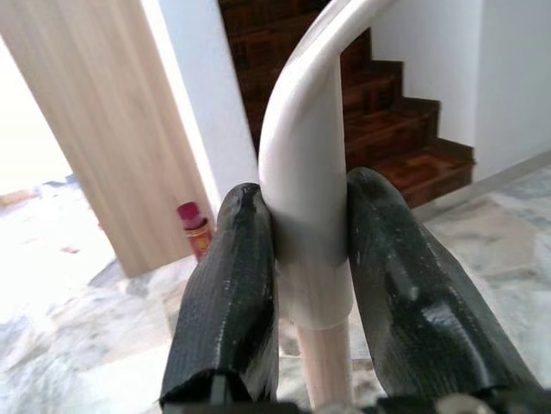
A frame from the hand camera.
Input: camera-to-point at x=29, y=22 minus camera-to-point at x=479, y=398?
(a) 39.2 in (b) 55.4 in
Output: a
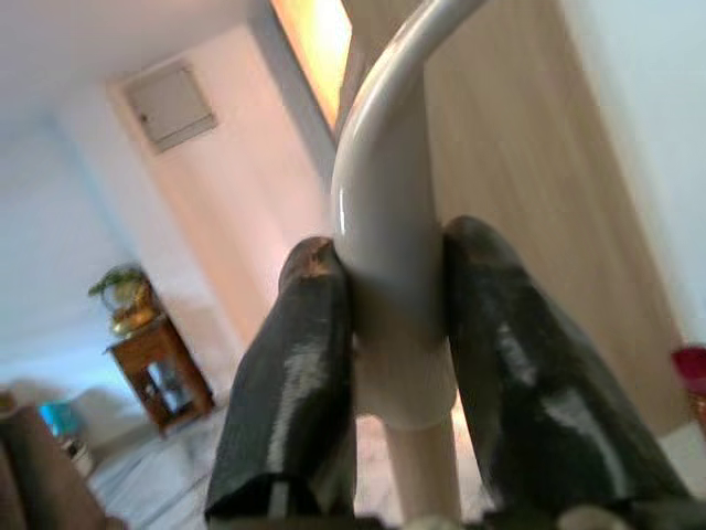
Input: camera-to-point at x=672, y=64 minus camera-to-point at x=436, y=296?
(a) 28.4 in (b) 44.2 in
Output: a
